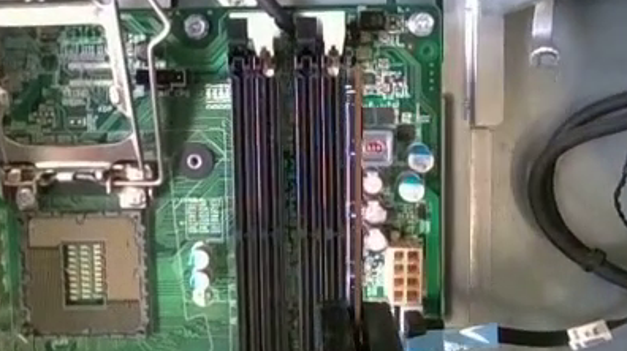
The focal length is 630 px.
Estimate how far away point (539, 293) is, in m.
0.222
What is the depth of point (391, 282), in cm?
19.7
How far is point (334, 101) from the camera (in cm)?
19.7
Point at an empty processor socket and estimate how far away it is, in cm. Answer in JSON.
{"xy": [83, 271], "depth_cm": 20.5}
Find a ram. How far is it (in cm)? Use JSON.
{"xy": [355, 217], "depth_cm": 19.5}
